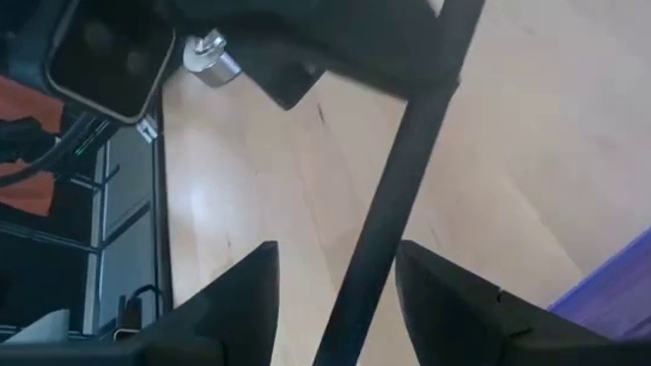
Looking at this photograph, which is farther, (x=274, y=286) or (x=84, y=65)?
(x=84, y=65)

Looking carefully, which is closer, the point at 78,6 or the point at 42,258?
the point at 78,6

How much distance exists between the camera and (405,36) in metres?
0.096

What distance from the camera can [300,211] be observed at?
0.337 meters

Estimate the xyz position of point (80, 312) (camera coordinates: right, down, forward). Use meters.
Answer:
(-1.236, 0.655, 1.895)

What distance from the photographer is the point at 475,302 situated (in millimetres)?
71

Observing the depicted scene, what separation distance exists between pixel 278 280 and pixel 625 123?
227 mm

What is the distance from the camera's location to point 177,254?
0.418 meters

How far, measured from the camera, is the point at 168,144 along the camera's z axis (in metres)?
0.531

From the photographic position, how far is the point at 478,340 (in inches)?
2.69

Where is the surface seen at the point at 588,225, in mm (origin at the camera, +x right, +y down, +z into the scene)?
(141, 23, 213)

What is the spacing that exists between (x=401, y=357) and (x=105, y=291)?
2.136 m

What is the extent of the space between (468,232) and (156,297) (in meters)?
0.323

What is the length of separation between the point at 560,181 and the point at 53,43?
25.0 centimetres

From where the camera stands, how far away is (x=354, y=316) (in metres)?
0.095

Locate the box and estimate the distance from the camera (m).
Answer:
(645, 278), 0.188 m

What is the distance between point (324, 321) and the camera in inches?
11.07

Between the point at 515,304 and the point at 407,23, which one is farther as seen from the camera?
the point at 407,23
